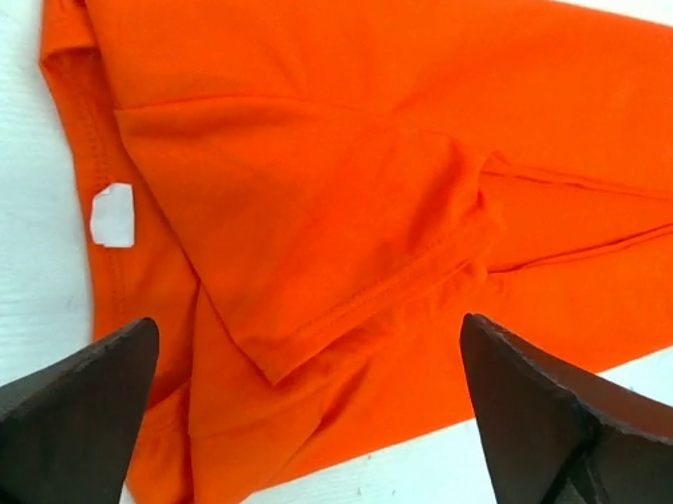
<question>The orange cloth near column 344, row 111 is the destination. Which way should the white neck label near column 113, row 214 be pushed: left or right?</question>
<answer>right</answer>
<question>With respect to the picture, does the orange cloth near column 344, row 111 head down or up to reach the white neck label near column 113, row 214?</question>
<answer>down</answer>
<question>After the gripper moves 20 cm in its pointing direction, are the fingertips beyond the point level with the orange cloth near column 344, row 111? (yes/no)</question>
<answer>yes</answer>
